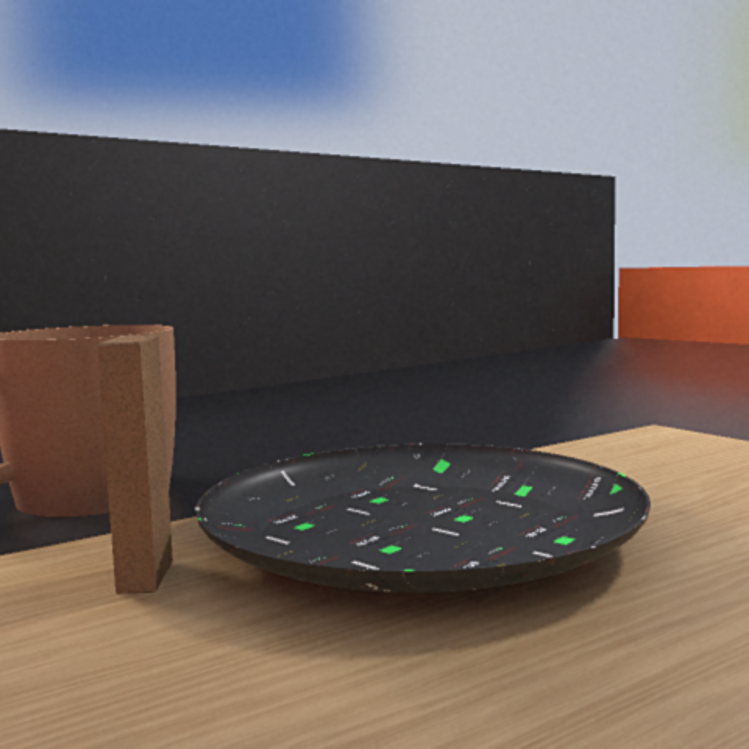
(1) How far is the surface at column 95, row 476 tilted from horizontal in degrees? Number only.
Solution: 82
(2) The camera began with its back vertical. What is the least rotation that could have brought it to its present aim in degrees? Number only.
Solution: 8
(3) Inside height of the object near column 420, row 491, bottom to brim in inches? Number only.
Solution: 0.7
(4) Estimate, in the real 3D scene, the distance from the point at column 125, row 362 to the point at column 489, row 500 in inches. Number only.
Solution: 7.9
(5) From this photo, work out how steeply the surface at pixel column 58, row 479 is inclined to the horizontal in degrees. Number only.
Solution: 82
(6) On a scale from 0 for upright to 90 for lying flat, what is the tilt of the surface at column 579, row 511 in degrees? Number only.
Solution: 71
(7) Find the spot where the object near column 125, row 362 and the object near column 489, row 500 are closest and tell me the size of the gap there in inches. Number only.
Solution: 0.4
